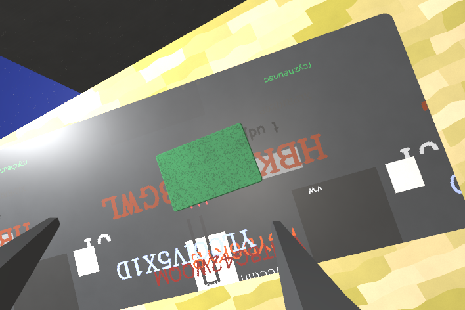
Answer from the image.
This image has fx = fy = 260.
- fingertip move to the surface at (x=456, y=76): Right by 0.268 m, then up by 0.023 m, then forward by 0.201 m
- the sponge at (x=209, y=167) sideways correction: Right by 0.014 m
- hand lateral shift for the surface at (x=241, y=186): Right by 0.047 m
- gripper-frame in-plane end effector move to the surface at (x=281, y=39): Right by 0.094 m, then up by 0.054 m
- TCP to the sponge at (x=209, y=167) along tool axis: 0.146 m
